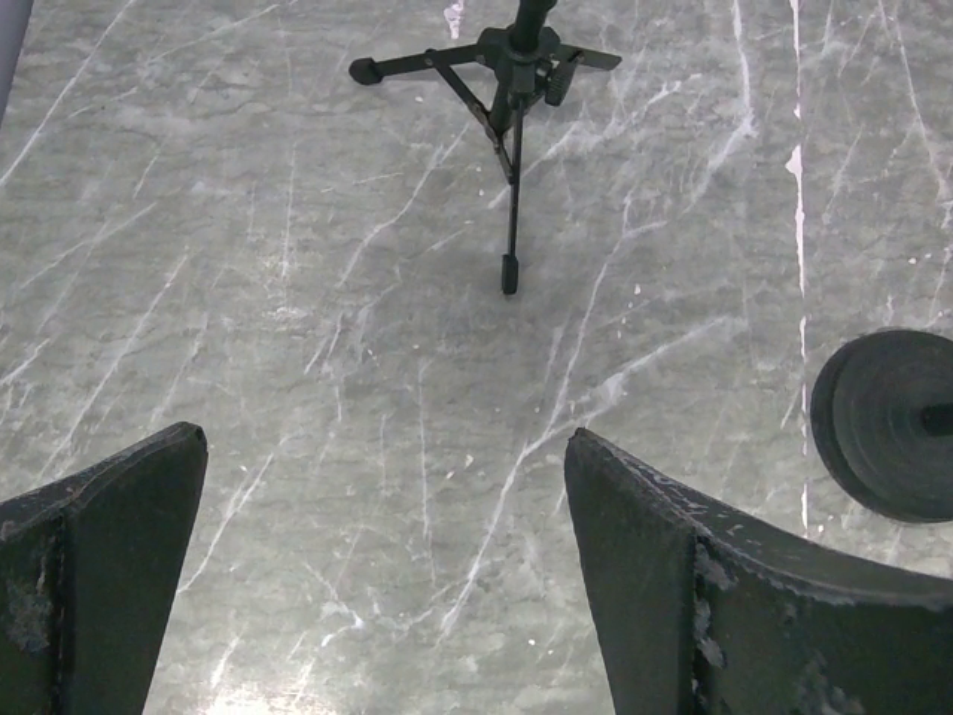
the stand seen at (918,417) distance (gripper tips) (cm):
35.1
